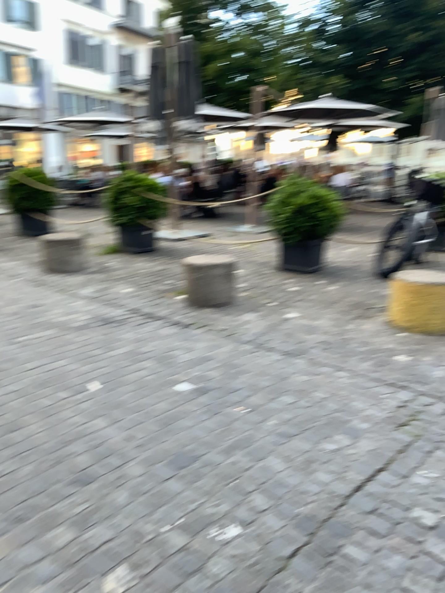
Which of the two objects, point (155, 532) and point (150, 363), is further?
point (150, 363)

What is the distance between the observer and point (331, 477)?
2055 mm

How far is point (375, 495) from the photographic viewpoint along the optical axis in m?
1.93

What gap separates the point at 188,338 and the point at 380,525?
2260 millimetres

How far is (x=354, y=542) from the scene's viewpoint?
5.56 ft

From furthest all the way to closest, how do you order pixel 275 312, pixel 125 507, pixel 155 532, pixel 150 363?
pixel 275 312 > pixel 150 363 > pixel 125 507 > pixel 155 532

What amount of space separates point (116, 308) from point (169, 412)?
2160 mm

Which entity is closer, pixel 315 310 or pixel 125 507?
pixel 125 507

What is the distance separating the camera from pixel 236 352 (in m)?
3.54

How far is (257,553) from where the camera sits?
1637mm

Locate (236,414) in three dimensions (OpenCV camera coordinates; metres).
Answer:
(0.08, 0.65, 2.58)

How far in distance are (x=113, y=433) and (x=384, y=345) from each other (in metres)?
2.10

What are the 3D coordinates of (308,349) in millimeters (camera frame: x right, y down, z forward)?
(628, 434, 3586)

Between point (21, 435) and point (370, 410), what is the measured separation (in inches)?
69.3

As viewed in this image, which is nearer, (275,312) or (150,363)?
(150,363)

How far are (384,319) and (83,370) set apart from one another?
244cm

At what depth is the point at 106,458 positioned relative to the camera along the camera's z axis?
2.16 meters

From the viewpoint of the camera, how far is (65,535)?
1719 mm

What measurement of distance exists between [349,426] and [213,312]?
6.97ft

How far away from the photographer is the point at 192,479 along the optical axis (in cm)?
203

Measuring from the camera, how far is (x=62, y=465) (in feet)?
6.94

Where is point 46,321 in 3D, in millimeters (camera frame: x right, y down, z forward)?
(-1422, 260, 4016)

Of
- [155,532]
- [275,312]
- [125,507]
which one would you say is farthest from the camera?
[275,312]
